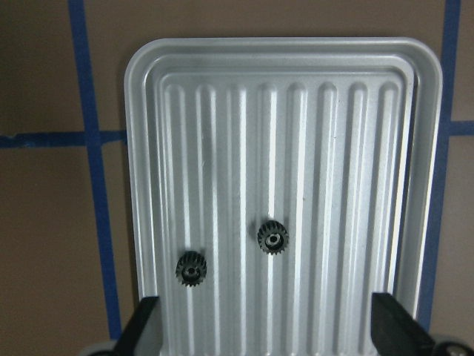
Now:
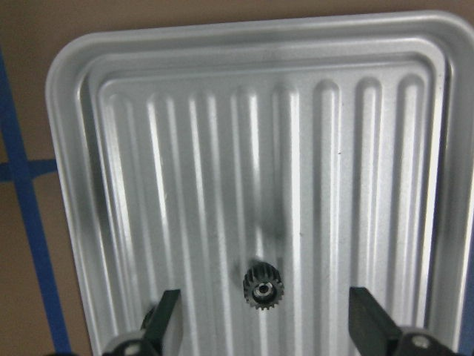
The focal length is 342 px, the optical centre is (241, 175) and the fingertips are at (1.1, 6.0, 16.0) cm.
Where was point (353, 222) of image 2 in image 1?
[343, 191]
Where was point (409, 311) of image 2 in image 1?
[383, 264]
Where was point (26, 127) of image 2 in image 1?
[101, 105]
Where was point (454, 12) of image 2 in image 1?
[420, 39]
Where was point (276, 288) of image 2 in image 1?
[283, 238]
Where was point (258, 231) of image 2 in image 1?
[271, 195]
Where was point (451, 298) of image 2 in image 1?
[414, 255]
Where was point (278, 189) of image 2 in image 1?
[288, 163]
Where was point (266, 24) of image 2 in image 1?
[288, 39]
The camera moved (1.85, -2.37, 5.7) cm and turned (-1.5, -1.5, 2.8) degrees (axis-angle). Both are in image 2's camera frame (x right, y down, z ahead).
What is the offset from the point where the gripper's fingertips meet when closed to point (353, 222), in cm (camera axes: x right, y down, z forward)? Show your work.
Same point in image 1: (343, 191)
Lens distortion: small
Corrected for the turn = (343, 191) rotated by (1.5, 1.5, -2.8) degrees = (353, 177)
Parallax in y = 177 - 222 = -45 px
Pixels from centre = 177 - 175 = 2 px
Depth = (focal length · move down - pixels from centre · move ahead) / parallax = (342 · (-2.37) - 2 · 5.7) / (-45) = (-810.54 - 11.4) / (-45) = -821.94 / (-45) = 18.3 cm
Right of the camera = (x - centre x) · depth / focal length = (353 - 241) · 18.3 / 342 = 6.0 cm
Down from the camera = (y - centre y) · depth / focal length = (222 - 175) · 18.3 / 342 = 2.5 cm
From the fingertips = (right, down, depth) - fingertips = (6.0, 2.5, 18.3) - (1.1, 6.0, 16.0) = (4.9, -3.5, 2.3) cm
Would the fingertips close on that exact spot? no
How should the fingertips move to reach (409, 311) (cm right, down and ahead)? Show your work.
Same point in image 1: (383, 264)
Lens distortion: small
Corrected for the turn = (383, 264) rotated by (1.5, 1.5, -2.8) degrees = (397, 248)
Parallax in y = 248 - 311 = -63 px
Pixels from centre = 248 - 175 = 73 px
Depth = (focal length · move down - pixels from centre · move ahead) / parallax = (342 · (-2.37) - 73 · 5.7) / (-63) = (-810.54 - 416.1) / (-63) = -1226.64 / (-63) = 19.5 cm
Right of the camera = (x - centre x) · depth / focal length = (409 - 241) · 19.5 / 342 = 9.6 cm
Down from the camera = (y - centre y) · depth / focal length = (311 - 175) · 19.5 / 342 = 7.8 cm
From the fingertips = (right, down, depth) - fingertips = (9.6, 7.8, 19.5) - (1.1, 6.0, 16.0) = (8.5, 1.8, 3.5) cm
Would the fingertips close on that exact spot? no
